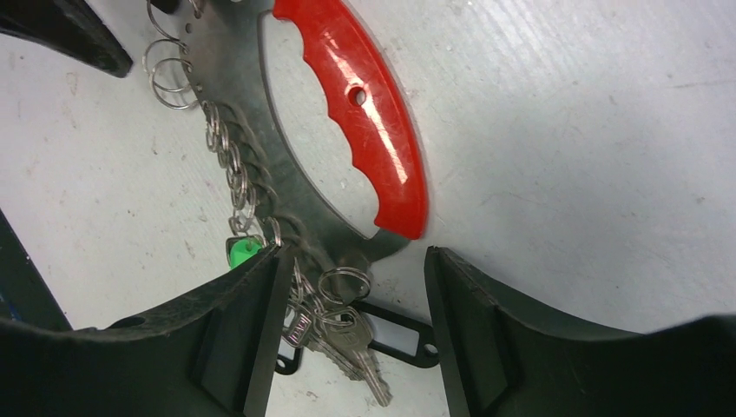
What is the depth value of the point at [395, 140], in inches? Digits only. Answer: 5.6
How much distance separates the camera from the point at [102, 208], in inches? Digits only. Answer: 9.1
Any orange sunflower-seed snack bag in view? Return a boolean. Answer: False
